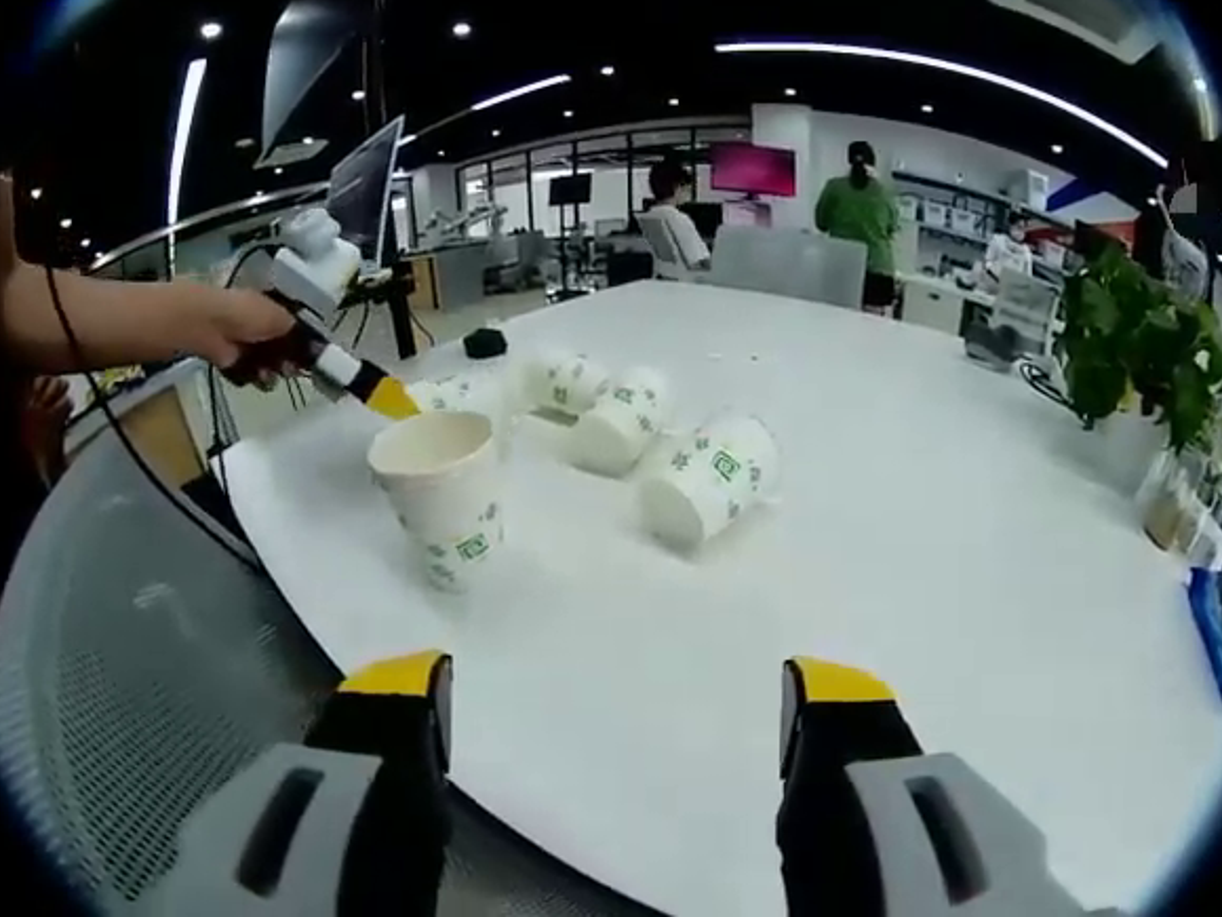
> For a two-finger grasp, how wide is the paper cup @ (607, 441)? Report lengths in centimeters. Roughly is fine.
5
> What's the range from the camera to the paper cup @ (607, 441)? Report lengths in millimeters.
337
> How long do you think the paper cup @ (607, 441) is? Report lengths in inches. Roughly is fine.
4
